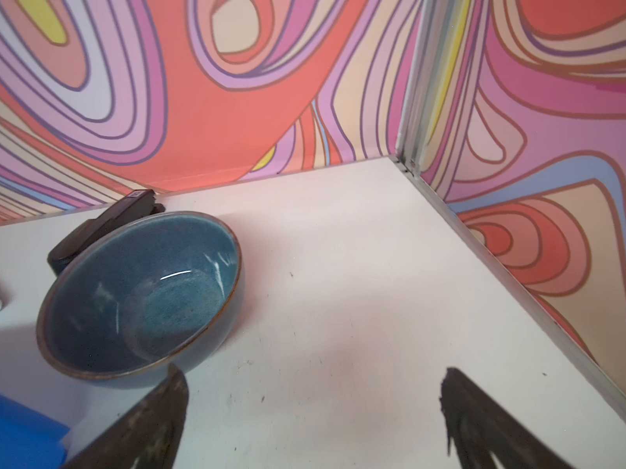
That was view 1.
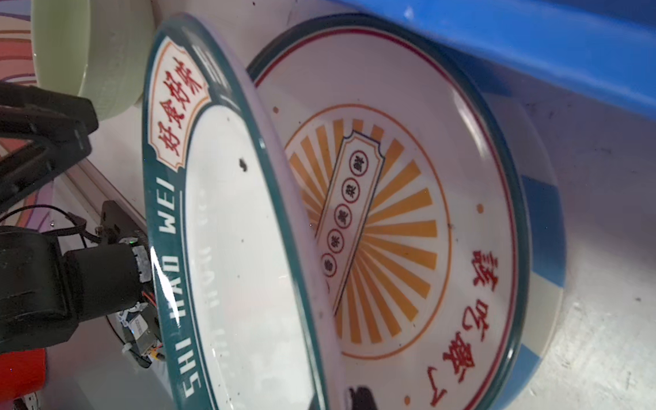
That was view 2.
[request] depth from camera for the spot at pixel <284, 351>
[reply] 13.9 centimeters
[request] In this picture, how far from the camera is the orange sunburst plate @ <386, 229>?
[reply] 19.3 centimeters
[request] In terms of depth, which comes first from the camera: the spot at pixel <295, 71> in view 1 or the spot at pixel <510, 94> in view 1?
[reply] the spot at pixel <510, 94> in view 1
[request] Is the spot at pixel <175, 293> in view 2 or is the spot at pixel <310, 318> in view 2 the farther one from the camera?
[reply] the spot at pixel <175, 293> in view 2
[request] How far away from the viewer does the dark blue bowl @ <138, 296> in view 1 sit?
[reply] 25.8 centimeters
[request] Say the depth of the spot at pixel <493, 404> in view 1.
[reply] 7.4 centimeters
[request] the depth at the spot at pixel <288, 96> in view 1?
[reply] 38.0 centimeters
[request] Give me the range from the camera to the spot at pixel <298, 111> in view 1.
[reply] 39.7 centimeters
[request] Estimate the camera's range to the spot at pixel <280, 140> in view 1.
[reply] 41.7 centimeters
